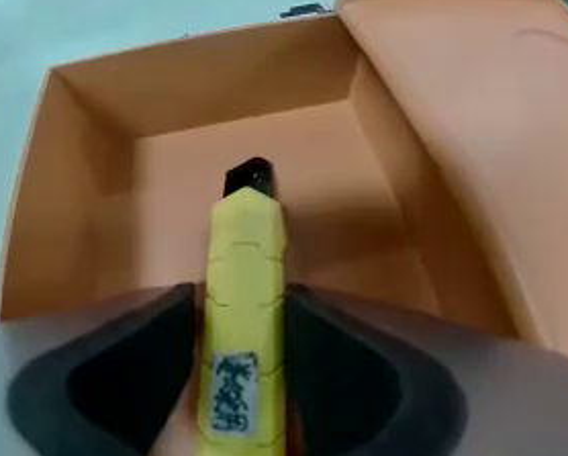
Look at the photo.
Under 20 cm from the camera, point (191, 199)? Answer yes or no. yes
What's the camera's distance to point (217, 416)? That's 10.4 cm.
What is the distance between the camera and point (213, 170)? About 14.1 cm from the camera.
